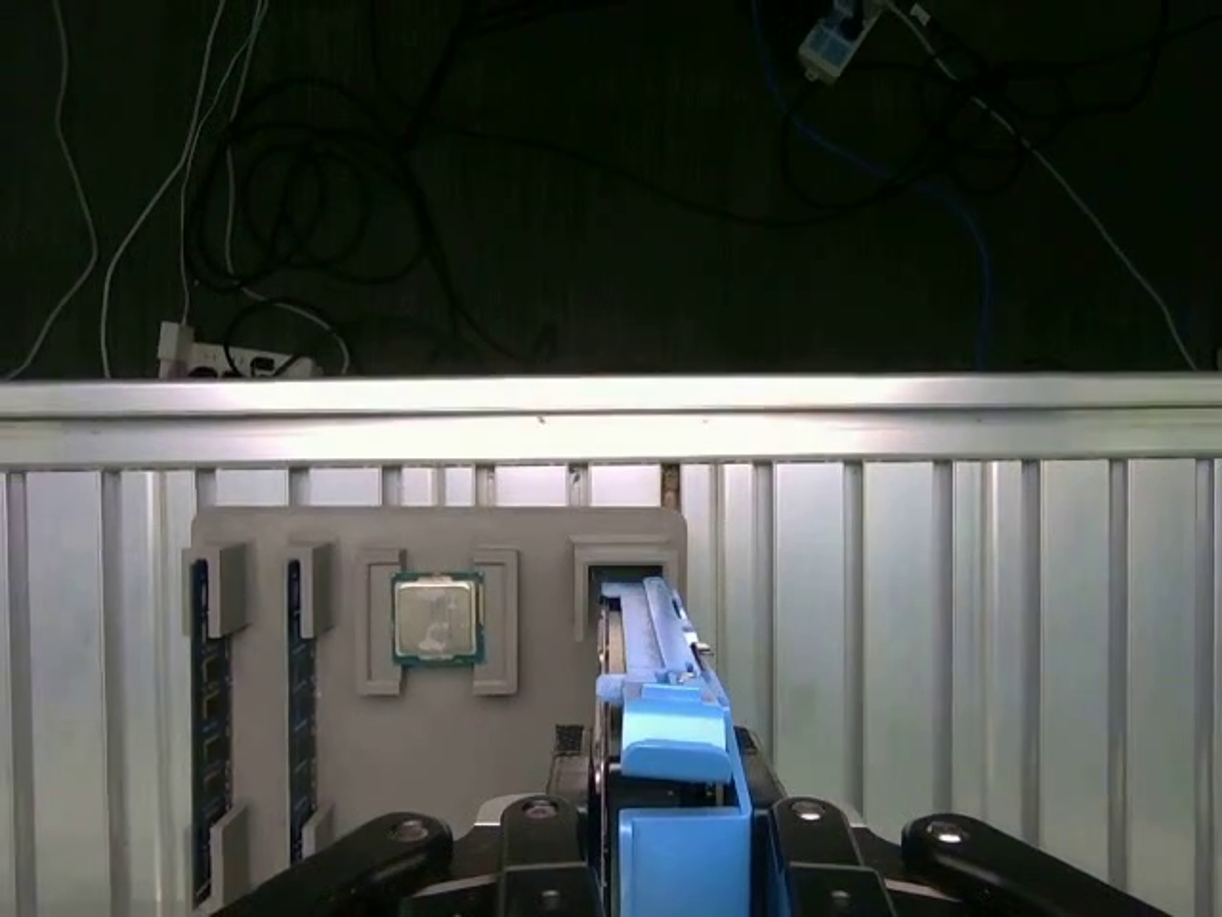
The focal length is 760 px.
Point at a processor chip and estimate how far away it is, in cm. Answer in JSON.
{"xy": [440, 619], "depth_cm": 30.4}
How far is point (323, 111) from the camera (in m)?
1.14
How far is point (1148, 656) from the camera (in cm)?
33.5
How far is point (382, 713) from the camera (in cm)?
31.6
